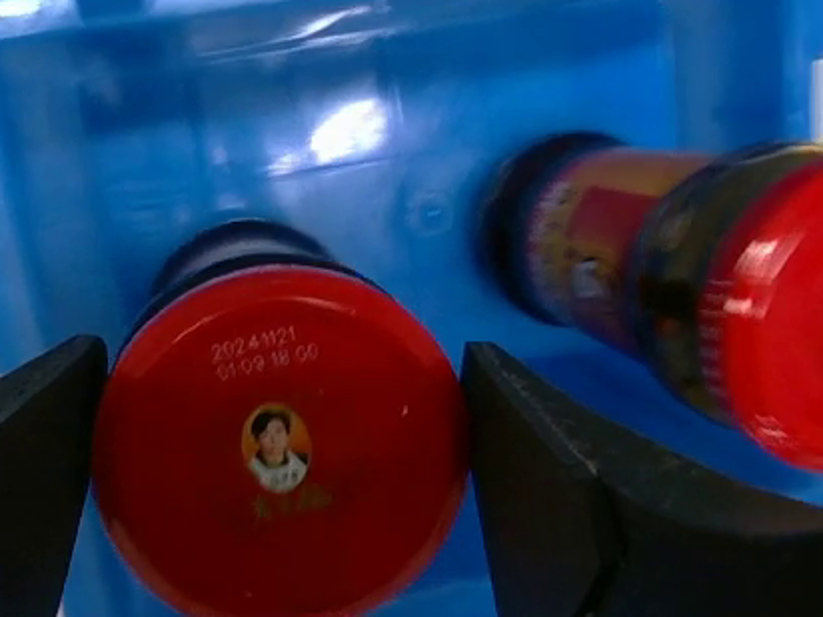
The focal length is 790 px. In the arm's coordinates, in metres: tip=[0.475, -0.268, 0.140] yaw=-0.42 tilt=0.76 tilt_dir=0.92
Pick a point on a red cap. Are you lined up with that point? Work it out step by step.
Red cap: at (290, 530)
Going straight down, the gripper lands at: (280, 357)
Gap right in the image ≈ -0.003 m
Gap up in the image ≈ -0.023 m
Image right, in the arm's axes = (cos(yaw), sin(yaw)) = (cos(-0.42), sin(-0.42)) = (0.913, -0.408)
Image up, in the arm's axes = (-sin(yaw), cos(yaw)) = (0.408, 0.913)
Move = gap right * image right + gap up * image up = -0.003 * (0.913, -0.408) + (-0.023) * (0.408, 0.913) = (-0.012, -0.020) m
Goal = tip + move = (0.475, -0.268) + (-0.012, -0.020) = (0.463, -0.288) m
Length of the move = sqrt((-0.012)^2 + (-0.020)^2) = 0.023 m
Lined up (within 0.02 m)? 0.023 >= 0.02, so no
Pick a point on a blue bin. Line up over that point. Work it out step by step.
Blue bin: at (338, 90)
Going straight down, the gripper lands at: (280, 357)
Gap right in the image ≈ 0.038 m
Gap up in the image ≈ 0.059 m
Image right, in the arm's axes = (cos(yaw), sin(yaw)) = (cos(-0.42), sin(-0.42)) = (0.913, -0.408)
Image up, in the arm's axes = (-sin(yaw), cos(yaw)) = (0.408, 0.913)
Move = gap right * image right + gap up * image up = 0.038 * (0.913, -0.408) + 0.059 * (0.408, 0.913) = (0.059, 0.038) m
Goal = tip + move = (0.475, -0.268) + (0.059, 0.038) = (0.534, -0.230) m
Length of the move = sqrt(0.059^2 + 0.038^2) = 0.070 m
Lined up to begin with (within 0.02 m)? 0.070 >= 0.02, so no
